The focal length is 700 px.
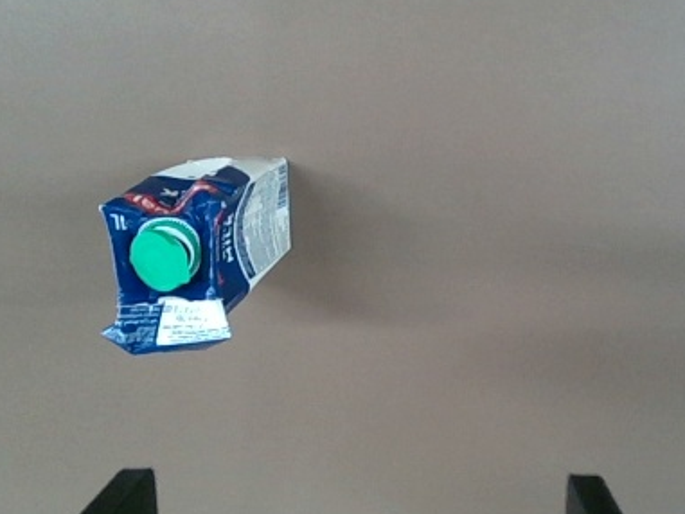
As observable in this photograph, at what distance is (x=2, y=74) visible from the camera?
0.520 m

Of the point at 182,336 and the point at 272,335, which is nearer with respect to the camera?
the point at 182,336

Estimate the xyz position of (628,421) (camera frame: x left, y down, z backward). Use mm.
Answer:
(-236, 136, -557)

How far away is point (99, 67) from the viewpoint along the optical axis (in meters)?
0.513

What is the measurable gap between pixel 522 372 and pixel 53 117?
0.405 m

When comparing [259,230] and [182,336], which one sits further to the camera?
[259,230]

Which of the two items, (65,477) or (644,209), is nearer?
(644,209)

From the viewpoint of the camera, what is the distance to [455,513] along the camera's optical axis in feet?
1.939

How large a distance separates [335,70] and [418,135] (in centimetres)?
7.6

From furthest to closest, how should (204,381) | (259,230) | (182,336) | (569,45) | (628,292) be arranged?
(204,381) → (628,292) → (569,45) → (259,230) → (182,336)

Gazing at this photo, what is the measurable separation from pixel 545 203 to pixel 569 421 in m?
0.185

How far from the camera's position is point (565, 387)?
0.552 meters

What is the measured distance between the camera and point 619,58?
48.1cm

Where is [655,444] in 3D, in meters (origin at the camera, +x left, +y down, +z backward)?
(-0.261, 0.158, -0.560)

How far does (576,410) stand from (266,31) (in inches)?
15.02

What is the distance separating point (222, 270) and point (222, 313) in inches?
1.02

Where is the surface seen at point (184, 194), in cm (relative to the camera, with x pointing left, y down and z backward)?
(8.1, -3.2, -37.2)

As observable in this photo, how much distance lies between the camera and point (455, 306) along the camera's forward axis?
54.1cm

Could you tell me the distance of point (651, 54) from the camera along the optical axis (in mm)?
479

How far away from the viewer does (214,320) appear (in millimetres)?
345

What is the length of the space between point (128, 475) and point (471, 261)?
40.1cm

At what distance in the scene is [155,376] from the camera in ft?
1.889

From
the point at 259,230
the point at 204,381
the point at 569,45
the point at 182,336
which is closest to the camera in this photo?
the point at 182,336
